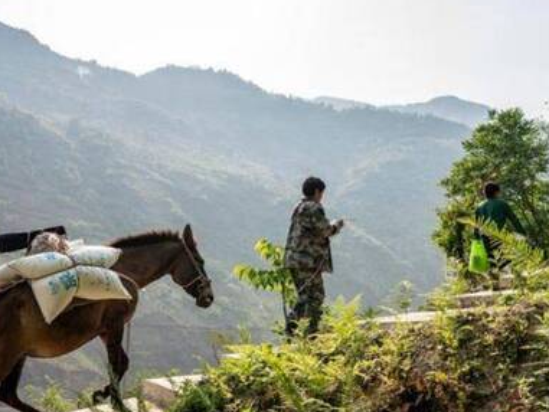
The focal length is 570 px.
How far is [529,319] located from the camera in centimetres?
445

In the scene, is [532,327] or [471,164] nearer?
[532,327]

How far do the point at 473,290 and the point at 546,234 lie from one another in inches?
902

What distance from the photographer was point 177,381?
652cm

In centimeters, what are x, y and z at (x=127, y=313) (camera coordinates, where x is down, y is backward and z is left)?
(136, -711, 186)

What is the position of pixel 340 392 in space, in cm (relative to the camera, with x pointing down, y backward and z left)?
(147, -452, -52)

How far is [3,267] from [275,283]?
343 centimetres

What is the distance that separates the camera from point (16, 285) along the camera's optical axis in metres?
5.95

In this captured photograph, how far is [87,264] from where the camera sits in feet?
21.3

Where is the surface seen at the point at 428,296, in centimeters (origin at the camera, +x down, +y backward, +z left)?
(82, -527, -139)

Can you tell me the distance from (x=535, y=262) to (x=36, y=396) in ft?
25.1

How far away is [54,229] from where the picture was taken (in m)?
7.28

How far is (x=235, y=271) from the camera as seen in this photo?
25.9 ft

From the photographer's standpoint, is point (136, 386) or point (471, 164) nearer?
point (136, 386)

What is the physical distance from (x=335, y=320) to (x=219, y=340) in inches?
58.5

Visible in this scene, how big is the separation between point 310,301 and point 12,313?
3725mm

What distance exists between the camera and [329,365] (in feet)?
15.5

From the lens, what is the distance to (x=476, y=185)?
32.3 m

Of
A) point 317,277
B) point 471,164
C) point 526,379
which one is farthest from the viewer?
point 471,164

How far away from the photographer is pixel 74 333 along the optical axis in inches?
252

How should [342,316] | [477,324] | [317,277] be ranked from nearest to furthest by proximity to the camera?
[477,324], [342,316], [317,277]

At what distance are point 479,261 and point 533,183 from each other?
2850 centimetres

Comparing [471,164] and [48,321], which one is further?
[471,164]
